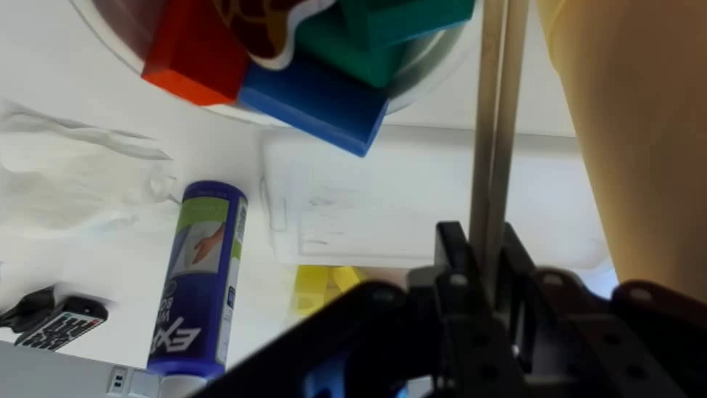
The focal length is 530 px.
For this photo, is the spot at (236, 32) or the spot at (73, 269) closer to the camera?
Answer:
the spot at (236, 32)
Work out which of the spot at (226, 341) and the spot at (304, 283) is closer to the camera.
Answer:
The spot at (226, 341) sits closer.
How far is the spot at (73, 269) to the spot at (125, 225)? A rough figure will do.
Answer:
It's about 163mm.
